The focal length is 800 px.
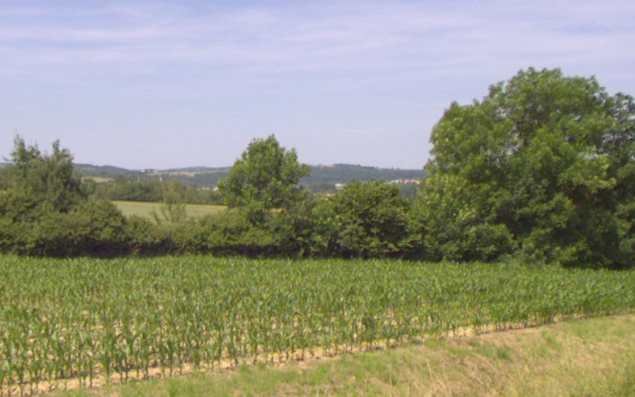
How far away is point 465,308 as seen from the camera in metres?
20.8

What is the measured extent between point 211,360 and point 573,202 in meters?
37.8

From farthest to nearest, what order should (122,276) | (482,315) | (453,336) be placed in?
1. (122,276)
2. (482,315)
3. (453,336)

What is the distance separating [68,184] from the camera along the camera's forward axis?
116 feet

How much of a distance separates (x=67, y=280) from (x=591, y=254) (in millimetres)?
37129

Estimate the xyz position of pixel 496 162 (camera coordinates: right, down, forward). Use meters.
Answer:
(9.94, -1.92, 49.34)

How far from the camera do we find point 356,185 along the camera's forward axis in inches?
1819

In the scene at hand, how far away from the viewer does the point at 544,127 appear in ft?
161

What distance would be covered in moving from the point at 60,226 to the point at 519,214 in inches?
1049

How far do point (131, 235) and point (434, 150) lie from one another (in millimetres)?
21948

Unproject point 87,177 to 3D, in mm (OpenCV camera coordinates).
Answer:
(-10934, -1033, 37266)

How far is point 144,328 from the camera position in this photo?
44.2 ft

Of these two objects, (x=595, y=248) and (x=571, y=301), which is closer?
(x=571, y=301)

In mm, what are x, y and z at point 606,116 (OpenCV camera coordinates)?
(15583, -4280, 49213)

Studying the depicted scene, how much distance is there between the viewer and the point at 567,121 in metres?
49.4

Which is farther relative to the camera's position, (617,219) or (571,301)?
(617,219)

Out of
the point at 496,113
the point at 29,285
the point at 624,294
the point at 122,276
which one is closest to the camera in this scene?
the point at 29,285

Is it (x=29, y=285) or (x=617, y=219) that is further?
(x=617, y=219)

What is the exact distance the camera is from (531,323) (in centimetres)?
2189

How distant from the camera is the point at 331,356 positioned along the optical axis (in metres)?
14.8

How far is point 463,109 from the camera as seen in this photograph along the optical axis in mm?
49405

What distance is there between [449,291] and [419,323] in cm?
550

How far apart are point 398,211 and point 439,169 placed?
954 centimetres
